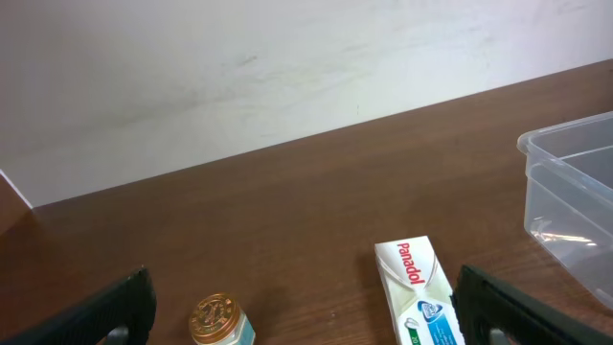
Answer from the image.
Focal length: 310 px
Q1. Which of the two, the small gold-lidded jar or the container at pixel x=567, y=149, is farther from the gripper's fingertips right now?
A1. container

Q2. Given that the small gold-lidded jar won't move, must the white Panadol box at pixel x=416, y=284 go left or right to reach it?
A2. left

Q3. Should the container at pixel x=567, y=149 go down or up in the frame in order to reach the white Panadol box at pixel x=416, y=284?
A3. down

